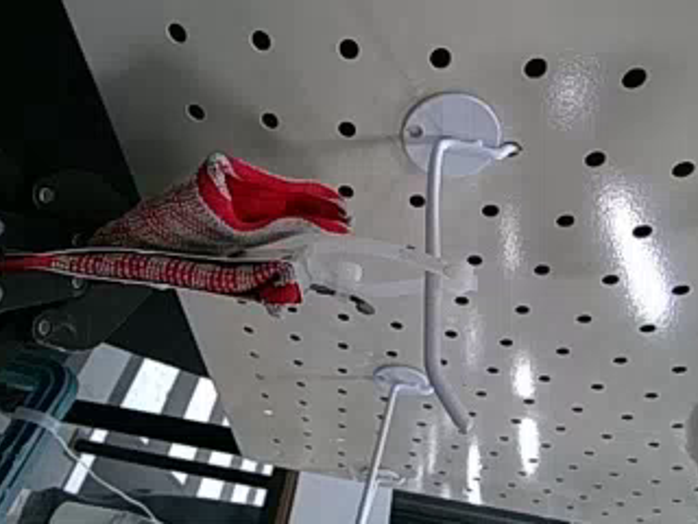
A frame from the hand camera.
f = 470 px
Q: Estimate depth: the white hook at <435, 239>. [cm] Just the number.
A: 13.4
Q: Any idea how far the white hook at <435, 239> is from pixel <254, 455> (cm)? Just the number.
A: 38.6
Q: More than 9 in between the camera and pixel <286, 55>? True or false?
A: False.
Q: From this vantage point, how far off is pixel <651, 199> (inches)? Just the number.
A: 6.7
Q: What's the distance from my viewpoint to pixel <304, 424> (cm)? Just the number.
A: 37.5
